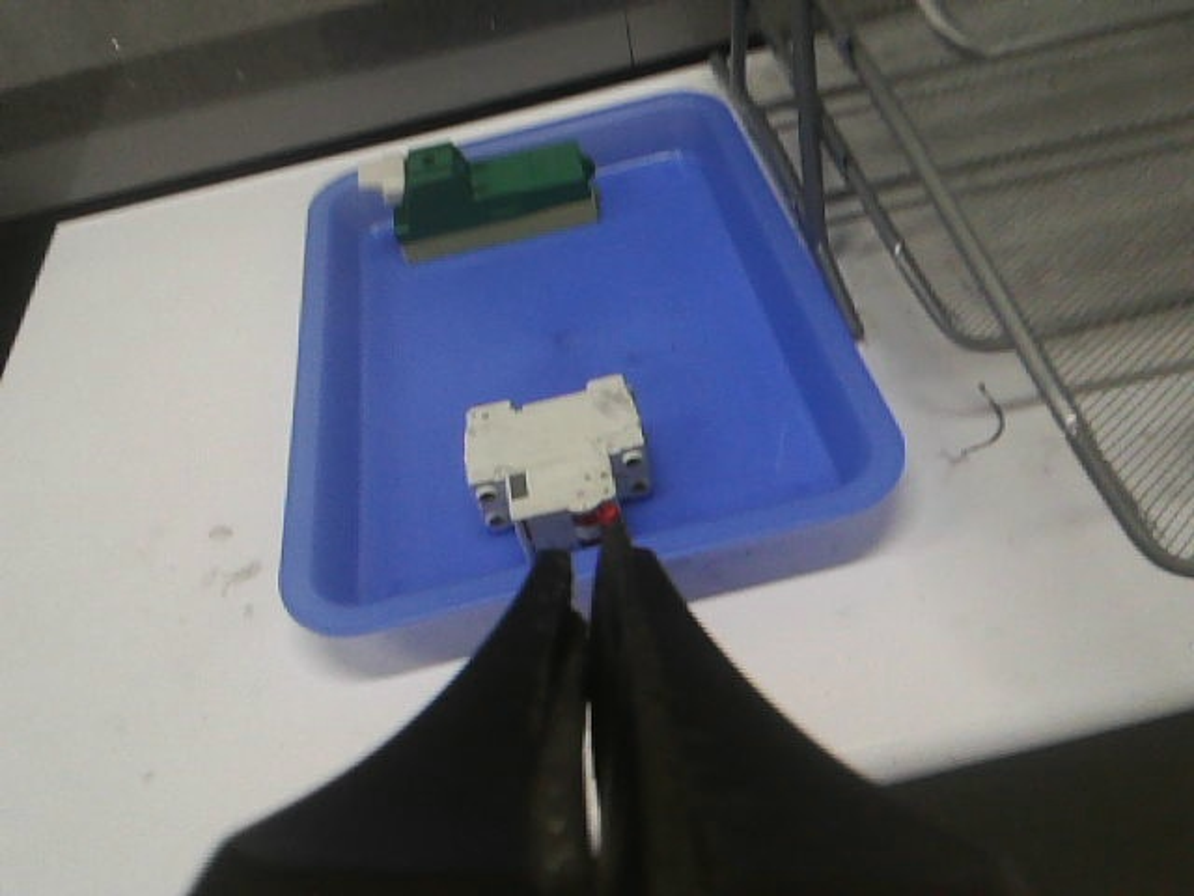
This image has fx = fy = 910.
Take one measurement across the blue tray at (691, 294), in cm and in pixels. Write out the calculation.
Real size ≈ 25.7 cm
Opposite edges: (294, 426), (826, 293)
Apparent size = √((826 - 294)² + (426 - 293)²) = 548 px
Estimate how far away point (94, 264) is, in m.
0.608
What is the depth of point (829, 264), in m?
0.470
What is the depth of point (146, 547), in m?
0.434
